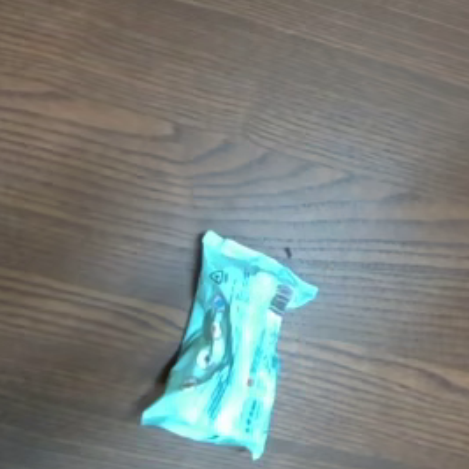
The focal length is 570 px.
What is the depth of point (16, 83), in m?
0.376
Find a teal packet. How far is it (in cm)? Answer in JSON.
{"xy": [211, 408], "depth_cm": 34.8}
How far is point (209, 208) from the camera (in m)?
0.392
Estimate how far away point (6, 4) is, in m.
0.379
